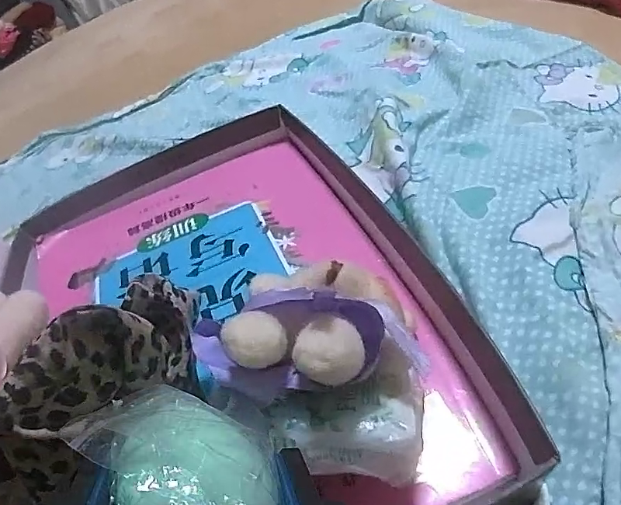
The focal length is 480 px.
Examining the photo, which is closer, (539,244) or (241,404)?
(241,404)

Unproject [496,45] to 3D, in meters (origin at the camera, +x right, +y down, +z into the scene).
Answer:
(0.179, -0.193, 0.393)

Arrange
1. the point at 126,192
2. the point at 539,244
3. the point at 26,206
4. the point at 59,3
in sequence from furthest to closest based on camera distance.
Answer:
the point at 59,3 > the point at 26,206 > the point at 126,192 > the point at 539,244

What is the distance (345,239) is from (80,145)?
1.272 feet

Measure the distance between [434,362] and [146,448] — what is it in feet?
0.437

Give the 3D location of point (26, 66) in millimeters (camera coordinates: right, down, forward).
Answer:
(-841, -632, 1241)

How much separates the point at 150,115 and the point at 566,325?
0.469m

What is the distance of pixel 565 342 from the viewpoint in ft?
0.599

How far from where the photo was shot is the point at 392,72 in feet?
1.343

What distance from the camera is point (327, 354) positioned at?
0.124m

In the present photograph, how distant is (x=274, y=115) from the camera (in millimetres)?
351

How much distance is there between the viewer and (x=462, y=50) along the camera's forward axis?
389mm

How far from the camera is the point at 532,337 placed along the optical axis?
7.45 inches

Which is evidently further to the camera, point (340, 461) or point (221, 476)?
point (340, 461)

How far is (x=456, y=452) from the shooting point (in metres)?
0.162

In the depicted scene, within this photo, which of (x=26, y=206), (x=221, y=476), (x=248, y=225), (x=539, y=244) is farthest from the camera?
(x=26, y=206)

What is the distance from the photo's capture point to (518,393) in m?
0.147

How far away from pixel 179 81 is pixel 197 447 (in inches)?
21.02

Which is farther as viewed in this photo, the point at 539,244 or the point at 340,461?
the point at 539,244

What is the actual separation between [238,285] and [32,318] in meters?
0.128

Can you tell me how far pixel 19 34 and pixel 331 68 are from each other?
5.742 ft

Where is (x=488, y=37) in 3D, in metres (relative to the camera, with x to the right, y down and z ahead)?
(0.179, -0.208, 0.408)

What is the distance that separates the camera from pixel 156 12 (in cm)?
108.5
